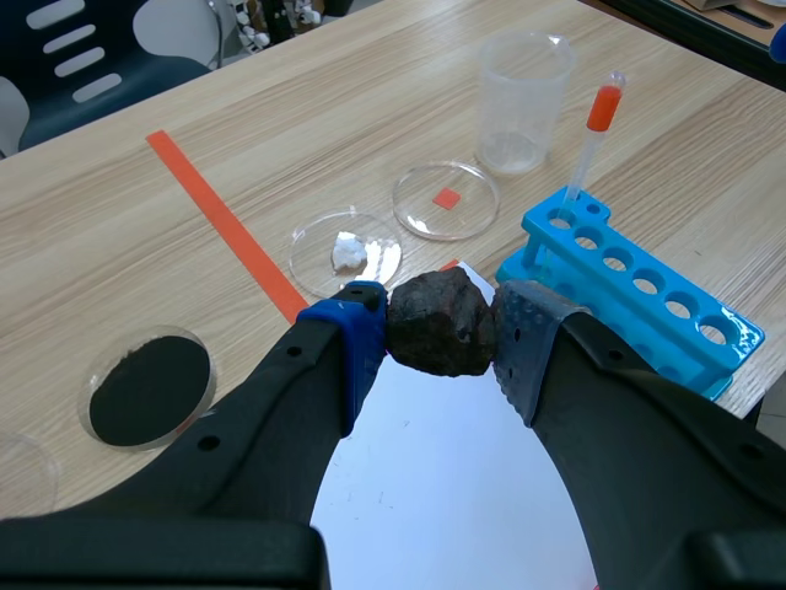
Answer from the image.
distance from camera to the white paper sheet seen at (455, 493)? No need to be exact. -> 0.29 meters.
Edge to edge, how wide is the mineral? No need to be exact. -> 0.03 meters.
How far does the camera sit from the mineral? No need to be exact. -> 0.13 meters.
